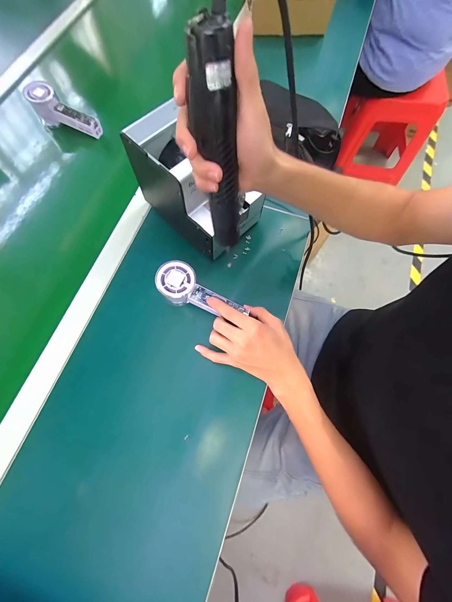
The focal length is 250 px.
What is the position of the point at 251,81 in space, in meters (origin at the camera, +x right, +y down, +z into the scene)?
(0.020, -0.173, 0.200)

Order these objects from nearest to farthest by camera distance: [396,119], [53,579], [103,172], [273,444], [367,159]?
[53,579] < [273,444] < [103,172] < [396,119] < [367,159]

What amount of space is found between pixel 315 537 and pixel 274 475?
87.0cm

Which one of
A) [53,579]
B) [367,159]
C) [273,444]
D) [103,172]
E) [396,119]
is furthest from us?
[367,159]

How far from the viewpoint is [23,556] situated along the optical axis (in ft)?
0.997

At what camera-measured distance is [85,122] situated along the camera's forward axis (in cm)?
53.3

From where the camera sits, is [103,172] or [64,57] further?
[64,57]

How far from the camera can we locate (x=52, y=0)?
0.977m

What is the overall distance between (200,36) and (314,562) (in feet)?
4.768

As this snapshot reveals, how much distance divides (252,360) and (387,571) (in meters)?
0.281

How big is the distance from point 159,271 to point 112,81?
64.11 inches

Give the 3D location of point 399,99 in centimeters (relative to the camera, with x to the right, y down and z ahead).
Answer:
(69.7, -81.0, 102.3)

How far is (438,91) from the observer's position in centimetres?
101.2

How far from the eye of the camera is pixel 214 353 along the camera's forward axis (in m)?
0.375

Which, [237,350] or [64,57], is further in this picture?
[64,57]

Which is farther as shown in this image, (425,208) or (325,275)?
(325,275)

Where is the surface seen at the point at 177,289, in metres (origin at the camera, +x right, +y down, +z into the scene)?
(-0.071, -0.017, 0.371)

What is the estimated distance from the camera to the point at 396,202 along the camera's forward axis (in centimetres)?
33.3

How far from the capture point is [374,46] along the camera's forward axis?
35.76 inches

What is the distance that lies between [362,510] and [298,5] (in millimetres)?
1073

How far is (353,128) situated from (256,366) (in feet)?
4.677

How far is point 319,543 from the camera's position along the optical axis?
100.8 centimetres

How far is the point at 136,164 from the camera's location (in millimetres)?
395
